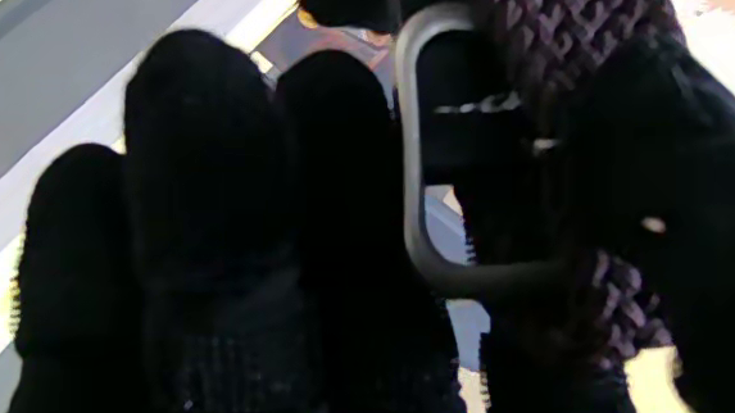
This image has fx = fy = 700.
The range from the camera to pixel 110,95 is 447 mm.
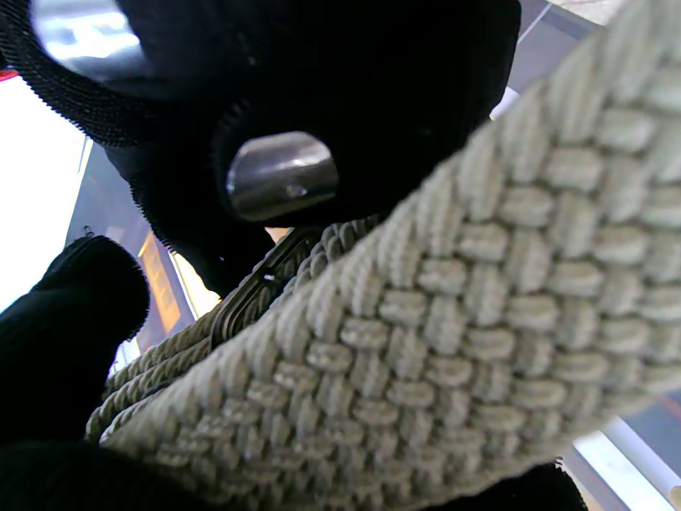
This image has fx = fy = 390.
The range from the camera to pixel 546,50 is 388 mm.
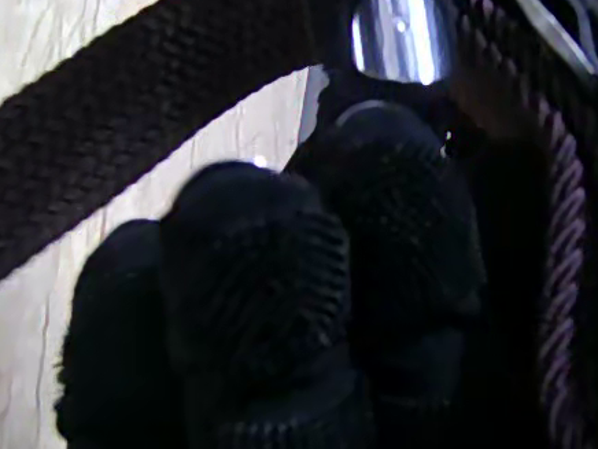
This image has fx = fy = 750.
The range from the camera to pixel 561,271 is 92 mm.
